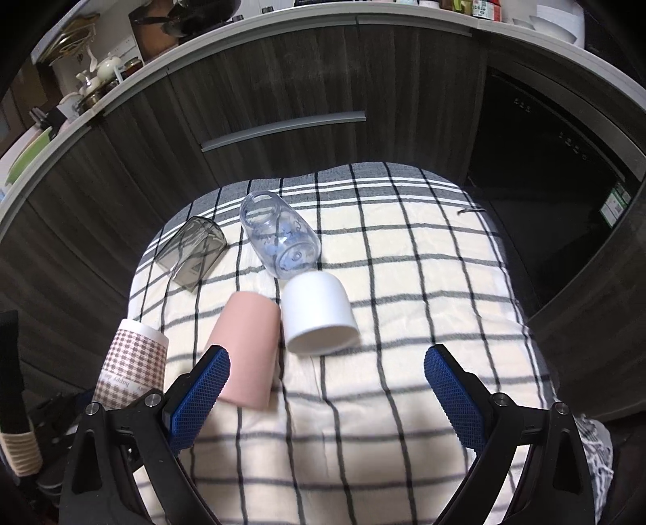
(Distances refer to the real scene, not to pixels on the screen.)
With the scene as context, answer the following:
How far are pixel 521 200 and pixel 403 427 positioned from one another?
696mm

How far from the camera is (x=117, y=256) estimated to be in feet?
2.40

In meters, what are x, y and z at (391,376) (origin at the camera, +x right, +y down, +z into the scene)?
(0.065, 0.098, 0.229)

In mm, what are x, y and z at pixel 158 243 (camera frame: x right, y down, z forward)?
(-318, -66, 391)

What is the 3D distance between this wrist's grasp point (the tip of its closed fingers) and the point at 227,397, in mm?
107

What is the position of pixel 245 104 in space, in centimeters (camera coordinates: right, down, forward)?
(-26.3, -56.5, 63.3)

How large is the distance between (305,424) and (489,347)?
8.34 inches

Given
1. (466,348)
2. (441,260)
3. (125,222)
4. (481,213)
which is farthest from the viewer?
(125,222)

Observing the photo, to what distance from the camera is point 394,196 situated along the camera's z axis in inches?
14.28

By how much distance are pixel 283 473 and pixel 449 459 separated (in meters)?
0.16

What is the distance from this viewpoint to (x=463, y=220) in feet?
1.05

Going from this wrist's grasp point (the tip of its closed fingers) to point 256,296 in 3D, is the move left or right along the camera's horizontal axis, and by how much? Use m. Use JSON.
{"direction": "left", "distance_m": 0.070}

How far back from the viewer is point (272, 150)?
2.617 feet

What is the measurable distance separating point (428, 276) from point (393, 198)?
145 mm

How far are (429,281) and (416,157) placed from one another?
2.442 ft

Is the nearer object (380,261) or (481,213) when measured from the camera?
(380,261)

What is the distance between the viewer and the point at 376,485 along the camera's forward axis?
6.67 inches

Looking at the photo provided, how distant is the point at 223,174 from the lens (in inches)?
34.01

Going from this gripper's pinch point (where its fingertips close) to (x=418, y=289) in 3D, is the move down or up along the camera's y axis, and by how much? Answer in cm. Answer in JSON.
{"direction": "up", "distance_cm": 2.3}

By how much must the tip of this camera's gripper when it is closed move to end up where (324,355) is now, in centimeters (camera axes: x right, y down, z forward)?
(-0.4, 4.5, 12.3)

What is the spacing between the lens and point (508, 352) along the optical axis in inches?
8.46

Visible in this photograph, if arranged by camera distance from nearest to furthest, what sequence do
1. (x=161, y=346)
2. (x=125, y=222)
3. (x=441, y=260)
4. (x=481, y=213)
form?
(x=161, y=346) → (x=441, y=260) → (x=481, y=213) → (x=125, y=222)

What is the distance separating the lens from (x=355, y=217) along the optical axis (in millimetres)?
349

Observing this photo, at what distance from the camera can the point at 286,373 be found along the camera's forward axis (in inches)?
9.65

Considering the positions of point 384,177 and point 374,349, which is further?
point 384,177

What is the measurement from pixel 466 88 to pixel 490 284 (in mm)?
751

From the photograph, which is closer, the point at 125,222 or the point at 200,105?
the point at 200,105
